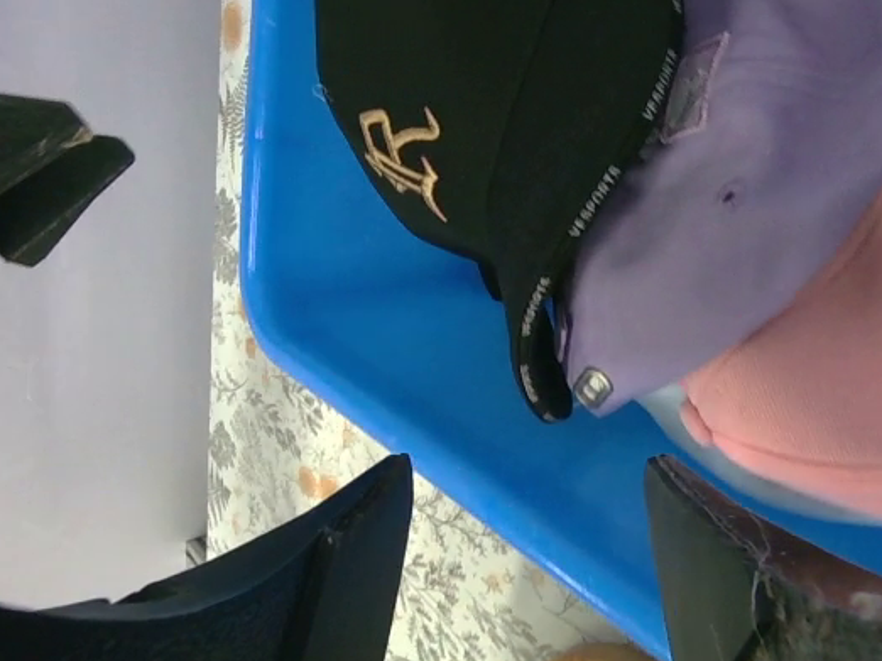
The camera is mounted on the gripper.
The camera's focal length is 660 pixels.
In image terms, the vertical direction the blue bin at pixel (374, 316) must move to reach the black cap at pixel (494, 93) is up.
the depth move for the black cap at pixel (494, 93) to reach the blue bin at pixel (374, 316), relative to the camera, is farther
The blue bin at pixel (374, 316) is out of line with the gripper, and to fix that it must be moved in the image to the right.
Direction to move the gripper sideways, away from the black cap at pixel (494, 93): right.
